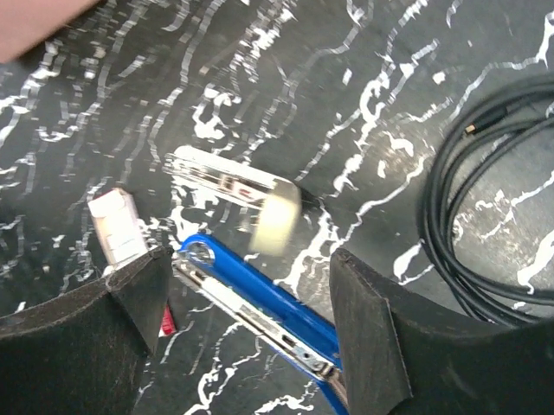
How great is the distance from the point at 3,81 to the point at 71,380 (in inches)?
16.90

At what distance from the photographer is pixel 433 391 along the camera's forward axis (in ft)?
0.20

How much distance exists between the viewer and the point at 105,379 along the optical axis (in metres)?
0.09

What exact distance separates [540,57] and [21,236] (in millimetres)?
468

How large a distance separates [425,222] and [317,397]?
15.3 cm

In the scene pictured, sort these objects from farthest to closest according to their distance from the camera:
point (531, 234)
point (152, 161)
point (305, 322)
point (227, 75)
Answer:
point (152, 161) → point (227, 75) → point (305, 322) → point (531, 234)

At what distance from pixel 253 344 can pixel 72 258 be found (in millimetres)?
200

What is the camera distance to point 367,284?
102 mm

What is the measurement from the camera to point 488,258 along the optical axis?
0.24 meters

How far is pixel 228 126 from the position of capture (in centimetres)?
29.6

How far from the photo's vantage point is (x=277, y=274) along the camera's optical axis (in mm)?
288

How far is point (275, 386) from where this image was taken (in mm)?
292

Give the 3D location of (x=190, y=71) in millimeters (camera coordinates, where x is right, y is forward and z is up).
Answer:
(-72, 306, 112)

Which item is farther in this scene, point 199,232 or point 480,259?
point 199,232

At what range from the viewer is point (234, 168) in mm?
293

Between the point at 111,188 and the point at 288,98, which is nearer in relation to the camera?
the point at 288,98

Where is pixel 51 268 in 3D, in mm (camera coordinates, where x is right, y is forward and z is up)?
(-227, 369, -61)

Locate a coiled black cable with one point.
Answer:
[438,204]
